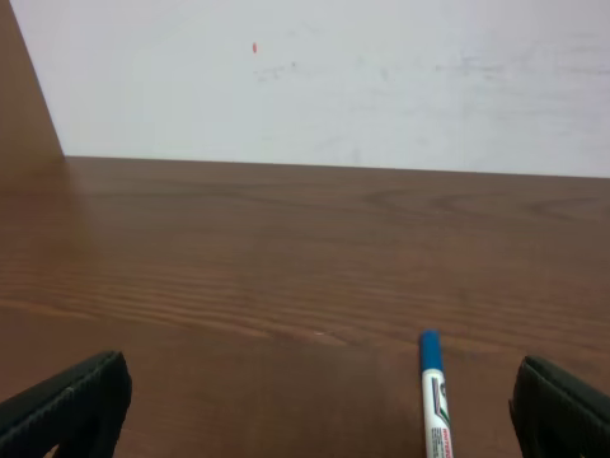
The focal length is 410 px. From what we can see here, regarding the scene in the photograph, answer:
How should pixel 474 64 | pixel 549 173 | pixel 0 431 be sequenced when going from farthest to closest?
pixel 549 173 → pixel 474 64 → pixel 0 431

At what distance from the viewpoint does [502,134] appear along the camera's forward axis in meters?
0.552

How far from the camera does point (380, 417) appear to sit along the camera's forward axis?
0.265 metres

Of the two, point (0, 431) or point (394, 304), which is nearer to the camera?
point (0, 431)

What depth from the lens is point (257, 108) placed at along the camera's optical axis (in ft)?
2.015

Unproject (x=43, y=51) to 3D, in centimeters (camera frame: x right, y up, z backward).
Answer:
(-40.5, 27.5, -64.7)

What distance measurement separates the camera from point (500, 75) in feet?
1.698

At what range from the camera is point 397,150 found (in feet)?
1.962

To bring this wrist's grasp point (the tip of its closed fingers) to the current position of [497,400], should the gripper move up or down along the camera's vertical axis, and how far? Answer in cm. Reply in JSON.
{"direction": "down", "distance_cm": 8.1}

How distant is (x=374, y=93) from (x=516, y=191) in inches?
9.07

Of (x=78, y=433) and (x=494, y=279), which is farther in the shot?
(x=494, y=279)

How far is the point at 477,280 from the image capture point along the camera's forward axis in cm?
38.0

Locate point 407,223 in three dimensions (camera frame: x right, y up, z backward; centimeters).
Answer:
(11.9, 0.7, -47.5)

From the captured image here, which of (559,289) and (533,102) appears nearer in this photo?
(559,289)

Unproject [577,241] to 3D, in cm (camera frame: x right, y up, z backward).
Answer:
(29.0, -1.3, -42.8)

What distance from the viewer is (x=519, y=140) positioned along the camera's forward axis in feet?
1.813

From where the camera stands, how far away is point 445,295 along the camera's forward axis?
0.365m

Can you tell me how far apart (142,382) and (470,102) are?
0.501 m

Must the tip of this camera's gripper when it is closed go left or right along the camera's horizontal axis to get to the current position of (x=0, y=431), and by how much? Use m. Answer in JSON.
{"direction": "left", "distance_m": 0.047}

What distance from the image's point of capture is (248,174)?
62.2 centimetres

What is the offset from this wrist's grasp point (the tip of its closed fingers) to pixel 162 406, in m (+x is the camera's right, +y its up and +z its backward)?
(-0.099, -0.087, -0.187)

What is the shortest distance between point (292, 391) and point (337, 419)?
0.037 m

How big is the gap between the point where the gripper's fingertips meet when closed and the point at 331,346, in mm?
233

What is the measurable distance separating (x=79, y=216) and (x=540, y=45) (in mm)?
613

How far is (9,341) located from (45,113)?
19.30 inches

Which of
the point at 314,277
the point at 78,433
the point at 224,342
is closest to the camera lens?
the point at 78,433

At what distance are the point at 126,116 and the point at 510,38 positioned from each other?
570 millimetres
